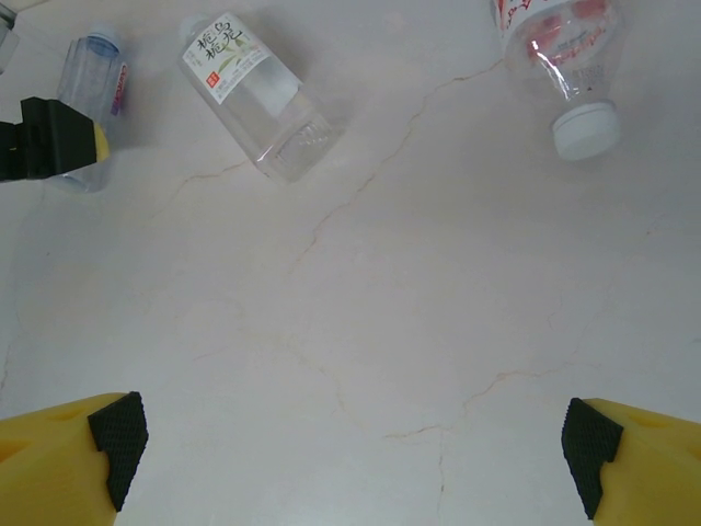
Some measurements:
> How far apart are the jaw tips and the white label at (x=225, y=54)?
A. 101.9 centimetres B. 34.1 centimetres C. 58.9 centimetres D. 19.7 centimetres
B
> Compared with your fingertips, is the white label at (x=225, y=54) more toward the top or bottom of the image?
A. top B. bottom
A
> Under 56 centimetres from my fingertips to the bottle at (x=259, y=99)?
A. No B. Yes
B
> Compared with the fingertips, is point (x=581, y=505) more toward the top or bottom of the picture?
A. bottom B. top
A
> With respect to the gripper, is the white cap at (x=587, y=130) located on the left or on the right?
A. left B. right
B
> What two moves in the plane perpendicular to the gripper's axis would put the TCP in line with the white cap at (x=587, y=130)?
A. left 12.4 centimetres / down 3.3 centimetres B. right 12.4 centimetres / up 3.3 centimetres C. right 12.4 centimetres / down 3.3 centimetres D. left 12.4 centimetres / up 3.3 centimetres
B
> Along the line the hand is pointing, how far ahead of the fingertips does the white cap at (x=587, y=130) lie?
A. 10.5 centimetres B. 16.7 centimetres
B
